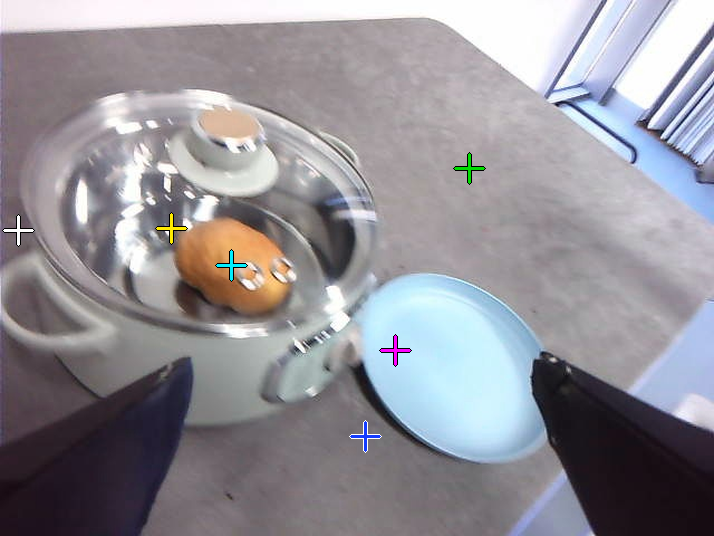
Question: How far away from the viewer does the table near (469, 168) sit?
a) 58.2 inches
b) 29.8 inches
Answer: b) 29.8 inches

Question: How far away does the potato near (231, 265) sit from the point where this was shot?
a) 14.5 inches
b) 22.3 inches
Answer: a) 14.5 inches

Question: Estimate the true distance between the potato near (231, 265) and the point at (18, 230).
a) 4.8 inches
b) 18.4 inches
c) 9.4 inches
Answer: c) 9.4 inches

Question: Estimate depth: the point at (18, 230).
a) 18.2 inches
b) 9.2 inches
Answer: a) 18.2 inches

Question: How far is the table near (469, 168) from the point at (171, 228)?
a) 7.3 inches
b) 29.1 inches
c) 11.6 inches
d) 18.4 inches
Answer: d) 18.4 inches

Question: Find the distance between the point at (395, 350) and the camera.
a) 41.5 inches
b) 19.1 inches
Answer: b) 19.1 inches

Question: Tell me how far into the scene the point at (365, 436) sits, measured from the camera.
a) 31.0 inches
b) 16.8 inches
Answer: b) 16.8 inches

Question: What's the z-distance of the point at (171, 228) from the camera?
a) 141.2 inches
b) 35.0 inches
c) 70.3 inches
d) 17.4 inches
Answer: d) 17.4 inches

